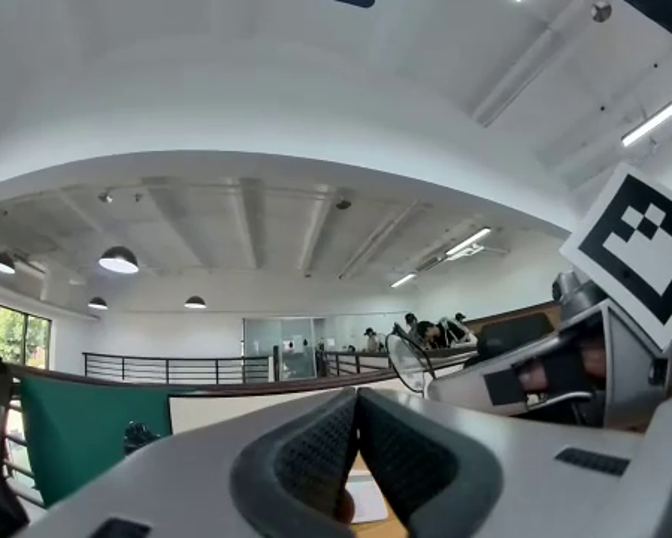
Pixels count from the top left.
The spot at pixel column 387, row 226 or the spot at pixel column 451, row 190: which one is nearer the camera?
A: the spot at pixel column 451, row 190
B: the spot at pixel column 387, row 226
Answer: A
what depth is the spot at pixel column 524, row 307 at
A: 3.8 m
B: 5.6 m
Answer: A
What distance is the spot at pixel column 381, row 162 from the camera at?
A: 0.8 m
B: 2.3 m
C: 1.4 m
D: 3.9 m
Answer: C
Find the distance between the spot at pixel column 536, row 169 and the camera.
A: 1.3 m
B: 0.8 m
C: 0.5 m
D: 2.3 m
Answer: D
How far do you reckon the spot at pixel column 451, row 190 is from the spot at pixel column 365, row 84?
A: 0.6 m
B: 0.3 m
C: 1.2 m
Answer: C
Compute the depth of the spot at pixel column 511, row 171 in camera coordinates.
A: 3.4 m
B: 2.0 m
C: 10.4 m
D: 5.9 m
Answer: B
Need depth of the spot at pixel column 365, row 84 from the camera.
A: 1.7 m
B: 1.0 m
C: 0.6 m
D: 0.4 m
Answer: A
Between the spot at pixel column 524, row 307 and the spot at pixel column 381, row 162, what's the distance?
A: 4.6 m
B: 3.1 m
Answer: A
